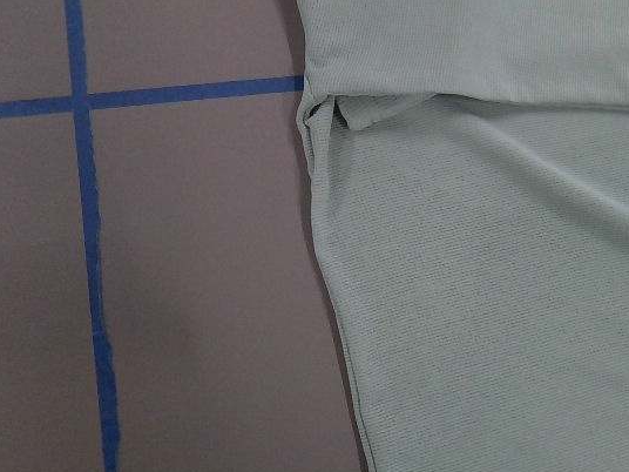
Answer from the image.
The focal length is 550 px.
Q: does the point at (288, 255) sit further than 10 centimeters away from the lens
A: yes
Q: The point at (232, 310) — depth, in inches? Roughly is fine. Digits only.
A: 12
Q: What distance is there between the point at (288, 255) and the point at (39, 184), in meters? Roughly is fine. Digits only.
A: 0.15
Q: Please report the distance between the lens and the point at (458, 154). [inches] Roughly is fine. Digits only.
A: 14
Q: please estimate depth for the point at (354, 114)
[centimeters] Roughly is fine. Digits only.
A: 34
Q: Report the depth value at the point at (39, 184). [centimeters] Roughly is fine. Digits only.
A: 32
